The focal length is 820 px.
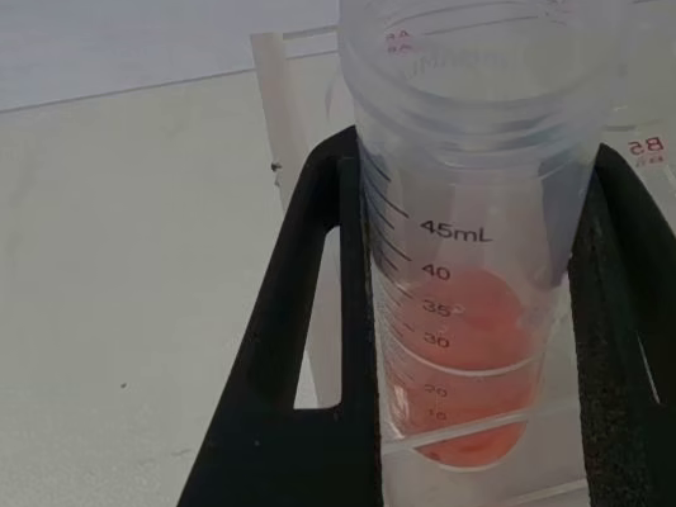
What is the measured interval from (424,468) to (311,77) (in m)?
0.119

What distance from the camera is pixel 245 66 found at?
0.806ft

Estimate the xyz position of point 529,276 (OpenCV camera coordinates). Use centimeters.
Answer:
(2.6, 0.3, 11.1)

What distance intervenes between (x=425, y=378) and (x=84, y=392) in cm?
9.9

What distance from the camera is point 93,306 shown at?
210mm

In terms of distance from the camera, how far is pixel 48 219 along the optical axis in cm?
22.4

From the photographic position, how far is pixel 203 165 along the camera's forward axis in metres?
0.230

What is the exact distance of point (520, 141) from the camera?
0.089 metres

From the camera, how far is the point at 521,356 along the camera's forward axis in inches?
5.07

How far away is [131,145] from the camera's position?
9.26 inches

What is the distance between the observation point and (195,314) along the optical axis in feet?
0.679

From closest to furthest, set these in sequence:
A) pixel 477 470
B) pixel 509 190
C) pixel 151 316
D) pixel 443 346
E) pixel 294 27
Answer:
pixel 509 190
pixel 443 346
pixel 477 470
pixel 151 316
pixel 294 27

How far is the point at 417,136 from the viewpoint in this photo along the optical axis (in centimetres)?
9.1

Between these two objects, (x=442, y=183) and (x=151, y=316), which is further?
(x=151, y=316)

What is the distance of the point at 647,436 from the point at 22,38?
0.779 ft

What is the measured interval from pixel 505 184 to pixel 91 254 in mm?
149

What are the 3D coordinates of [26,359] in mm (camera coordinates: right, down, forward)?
(-74, 25, 205)

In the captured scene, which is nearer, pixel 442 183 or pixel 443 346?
pixel 442 183

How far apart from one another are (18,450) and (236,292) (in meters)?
0.060

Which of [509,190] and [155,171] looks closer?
[509,190]

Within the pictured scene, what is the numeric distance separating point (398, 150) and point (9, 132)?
178mm

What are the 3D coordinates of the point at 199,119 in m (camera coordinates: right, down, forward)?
(-0.040, -0.039, 0.238)

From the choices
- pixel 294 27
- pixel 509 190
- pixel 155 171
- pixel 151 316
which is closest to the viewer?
pixel 509 190
